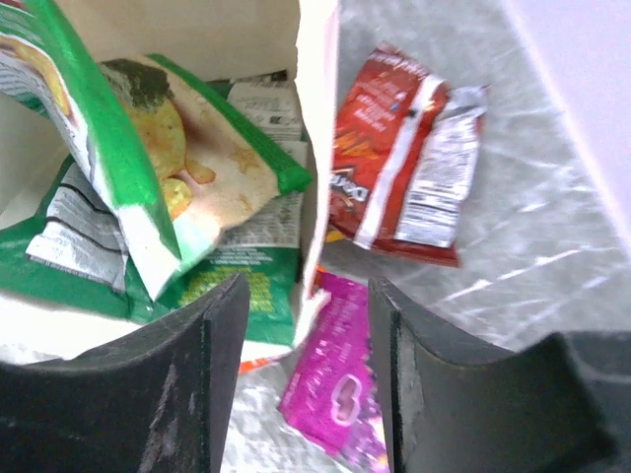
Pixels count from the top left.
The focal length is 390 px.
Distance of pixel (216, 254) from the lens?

In camera coordinates, pixel (216, 254) has a depth of 25.7cm.

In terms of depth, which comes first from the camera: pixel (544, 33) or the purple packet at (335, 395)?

Of the purple packet at (335, 395) and pixel (544, 33), the one nearer the lens is the purple packet at (335, 395).

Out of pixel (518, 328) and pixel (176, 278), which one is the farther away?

Ranking pixel (518, 328) and pixel (176, 278) by depth, the farther comes out as pixel (518, 328).

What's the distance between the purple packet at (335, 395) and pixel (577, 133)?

The distance from the purple packet at (335, 395) to pixel (577, 133) is 39.2cm.

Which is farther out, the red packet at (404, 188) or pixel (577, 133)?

Depth comparison of the red packet at (404, 188) and pixel (577, 133): the farther is pixel (577, 133).

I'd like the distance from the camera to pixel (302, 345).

Along the camera's viewing axis, pixel (302, 345) is 37.0cm out.

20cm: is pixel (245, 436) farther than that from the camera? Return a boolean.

True

